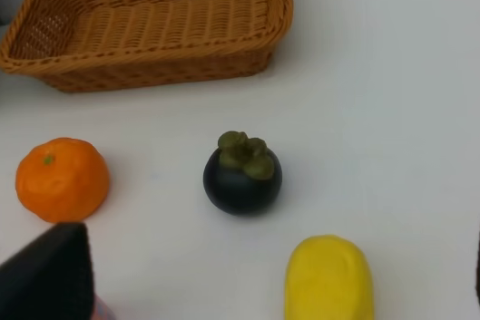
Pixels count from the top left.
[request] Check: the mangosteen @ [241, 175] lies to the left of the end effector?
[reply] yes
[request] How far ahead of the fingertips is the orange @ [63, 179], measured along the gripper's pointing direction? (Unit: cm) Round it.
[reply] 29 cm forward.
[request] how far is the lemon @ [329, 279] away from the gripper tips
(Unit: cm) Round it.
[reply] Around 23 cm to the lemon @ [329, 279].
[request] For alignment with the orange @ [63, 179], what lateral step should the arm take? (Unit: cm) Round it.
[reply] Around 16 cm to the left.
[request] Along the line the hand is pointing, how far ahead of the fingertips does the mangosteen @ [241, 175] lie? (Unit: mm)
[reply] 259 mm more.
